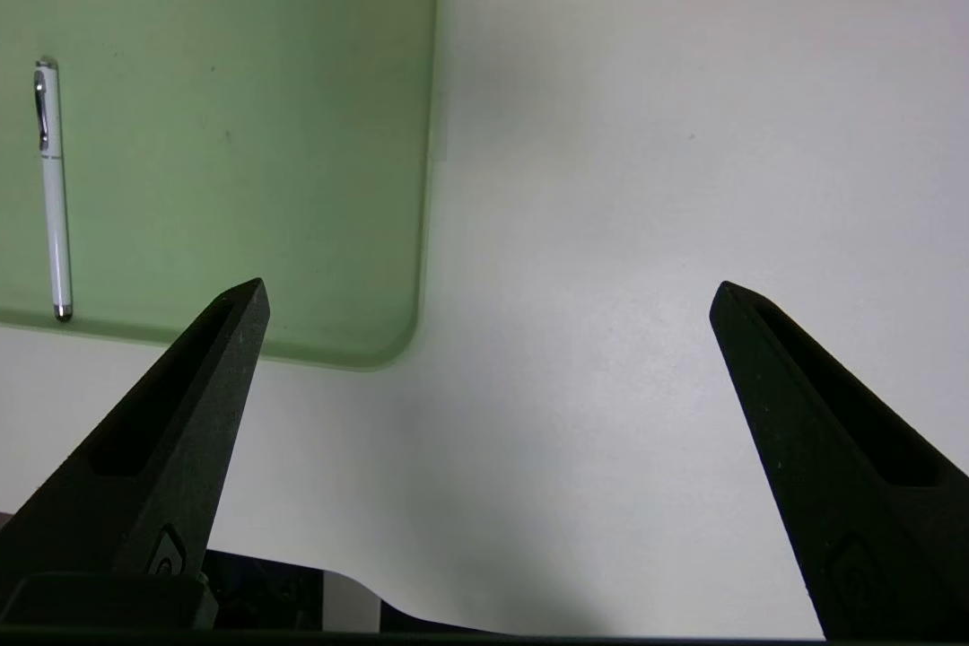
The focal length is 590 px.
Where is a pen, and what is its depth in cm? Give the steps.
Location: (53, 198)
Edges: (44, 58), (61, 321)
Size in the image = √((61 − 44)² + (321 − 58)²) = 264 px
Physical size ≈ 14.0 cm
Depth = focal length × physical size ÷ size in the image = 590 × 14.0 ÷ 264 = 31.3 cm
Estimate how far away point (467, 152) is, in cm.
29.0
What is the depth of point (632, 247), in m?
0.289
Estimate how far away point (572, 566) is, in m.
0.330
